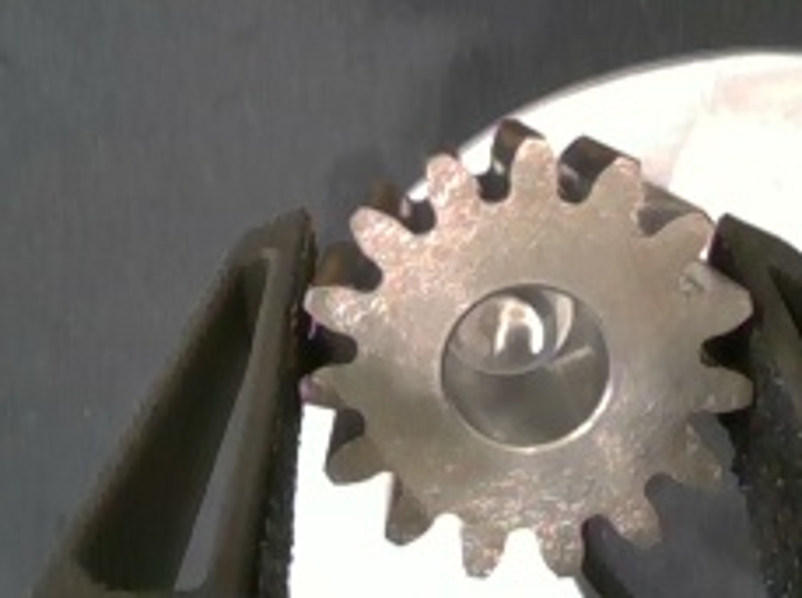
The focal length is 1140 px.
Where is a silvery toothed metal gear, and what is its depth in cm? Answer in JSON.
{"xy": [527, 302], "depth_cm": 10.9}
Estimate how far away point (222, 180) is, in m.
0.163
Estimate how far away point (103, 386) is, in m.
0.175
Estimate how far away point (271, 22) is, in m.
0.155
